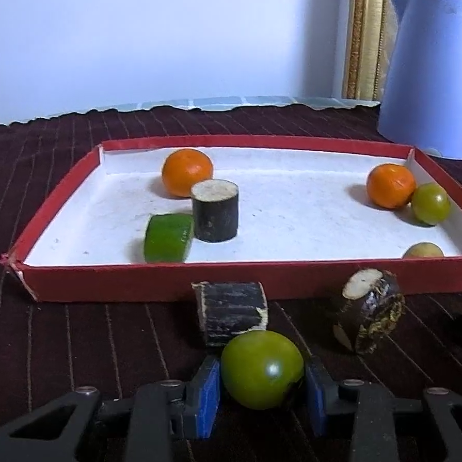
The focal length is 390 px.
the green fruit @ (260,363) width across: 1.1 inches.
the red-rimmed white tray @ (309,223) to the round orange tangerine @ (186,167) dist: 4.3 inches.
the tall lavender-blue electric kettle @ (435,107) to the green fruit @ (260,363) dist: 17.5 inches.
